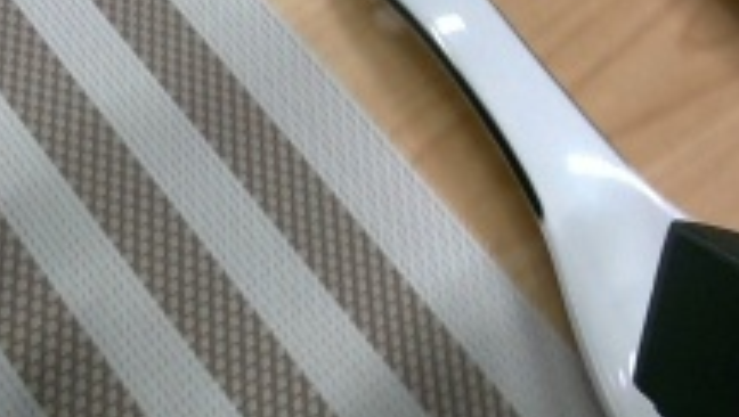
The spot at pixel (429, 357) and the spot at pixel (573, 70): distance (cm)? Just the number.
Answer:
6
depth of the spot at pixel (165, 288)
(in cm) Just the number.
Answer:
11
Camera-to-spot at pixel (439, 165) range (cm)? Just the number.
Answer:
13
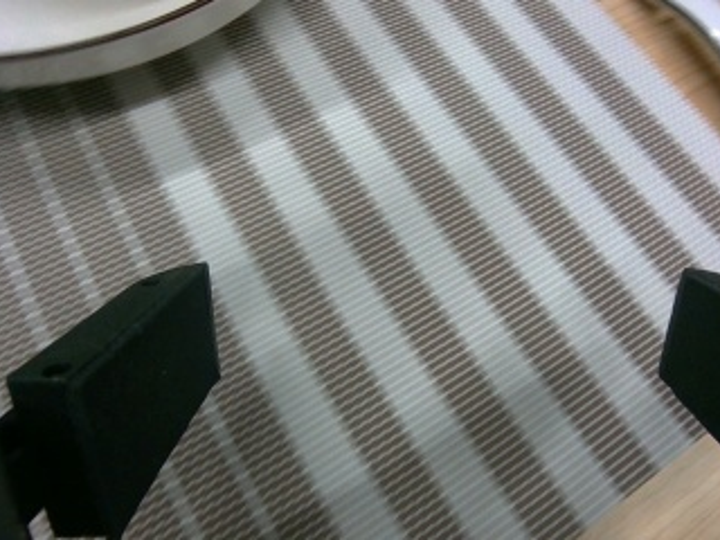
The spot at pixel (660, 185) and the spot at pixel (527, 484): distance (cm)? Just the number.
Answer:
9
depth of the spot at pixel (527, 484)
(in cm) Just the number.
Answer:
11
Camera-to-spot at pixel (325, 93) range (cm)? Just the number.
Answer:
14
